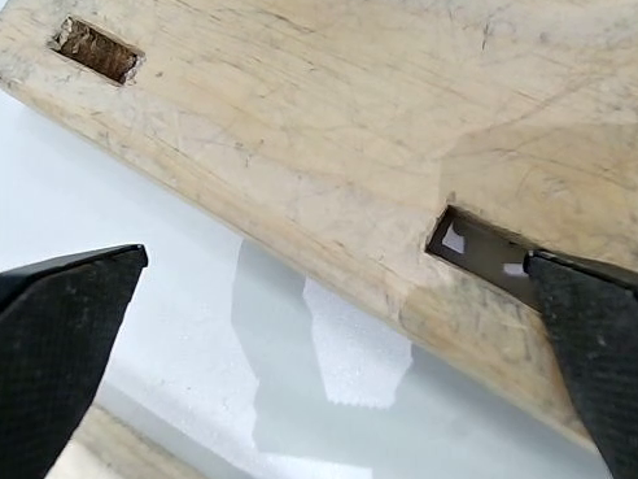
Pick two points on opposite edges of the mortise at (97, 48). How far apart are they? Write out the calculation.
Real size ≈ 1.1 cm
Opposite edges: (88, 66), (105, 34)
Size in the image = √((105 - 88)² + (66 - 34)²) = 36 px
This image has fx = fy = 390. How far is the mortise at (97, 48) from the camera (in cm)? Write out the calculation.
Distance = focal length × real size / size in the image = 390 × 1.1 / 36 = 11.9 cm
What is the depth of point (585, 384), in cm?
7.5
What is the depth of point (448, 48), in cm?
9.9
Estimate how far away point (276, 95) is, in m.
0.10
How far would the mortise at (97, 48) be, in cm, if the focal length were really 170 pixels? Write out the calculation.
Distance = focal length × real size / size in the image = 170 × 1.1 / 36 = 5.2 cm
